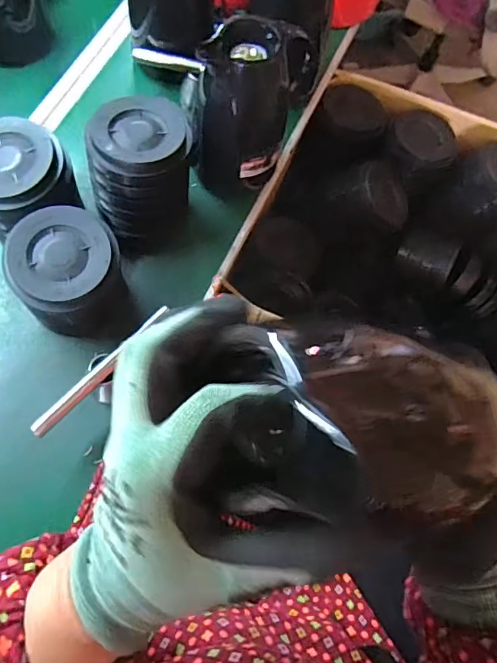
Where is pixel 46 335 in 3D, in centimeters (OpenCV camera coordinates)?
(-26.3, 0.5, 58.3)

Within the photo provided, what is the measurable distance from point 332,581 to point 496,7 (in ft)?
4.431

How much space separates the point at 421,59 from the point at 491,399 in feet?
5.742

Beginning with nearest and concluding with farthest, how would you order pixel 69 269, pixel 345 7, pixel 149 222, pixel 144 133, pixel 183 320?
pixel 183 320 → pixel 69 269 → pixel 144 133 → pixel 149 222 → pixel 345 7

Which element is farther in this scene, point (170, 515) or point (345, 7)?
point (345, 7)

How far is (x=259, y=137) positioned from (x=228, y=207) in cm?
11.9

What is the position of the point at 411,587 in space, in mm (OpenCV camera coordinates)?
(125, 198, 366)

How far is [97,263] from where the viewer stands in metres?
0.499

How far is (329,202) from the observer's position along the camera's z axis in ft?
2.621

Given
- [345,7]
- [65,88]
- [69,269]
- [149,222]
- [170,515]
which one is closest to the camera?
[170,515]

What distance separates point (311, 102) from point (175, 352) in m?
0.699

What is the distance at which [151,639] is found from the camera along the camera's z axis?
13.53 inches

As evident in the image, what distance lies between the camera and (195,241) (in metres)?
0.681

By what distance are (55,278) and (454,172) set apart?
0.689 meters

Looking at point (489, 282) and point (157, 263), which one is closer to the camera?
point (157, 263)

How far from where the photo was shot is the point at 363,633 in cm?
41.3

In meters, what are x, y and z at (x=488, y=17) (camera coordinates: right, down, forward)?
(0.583, -0.769, 1.210)

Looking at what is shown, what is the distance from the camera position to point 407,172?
2.715 ft

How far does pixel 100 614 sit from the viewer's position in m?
0.204

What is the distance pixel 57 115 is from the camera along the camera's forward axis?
0.698m

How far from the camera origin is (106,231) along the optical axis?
1.662 feet

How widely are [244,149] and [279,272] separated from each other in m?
0.238

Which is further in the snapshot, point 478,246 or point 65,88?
point 478,246
